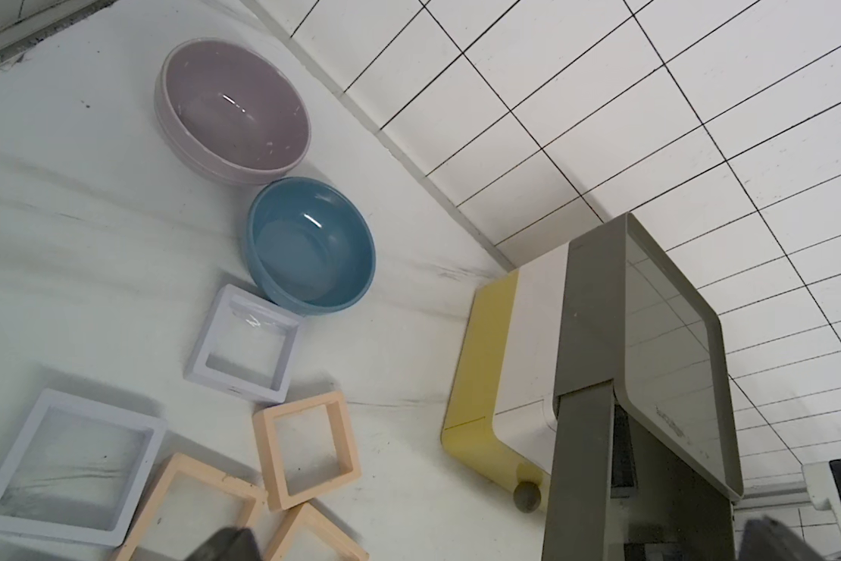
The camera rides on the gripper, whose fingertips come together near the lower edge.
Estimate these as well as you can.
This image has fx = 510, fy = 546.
Query: How far must the end effector move forward until its tips are level with the blue bowl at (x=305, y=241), in mm? Leave out the unit.
Result: 368
Query: Which way, and how far, should the hand shift sideways to be centered on the blue bowl, in mm?
Result: 164 left
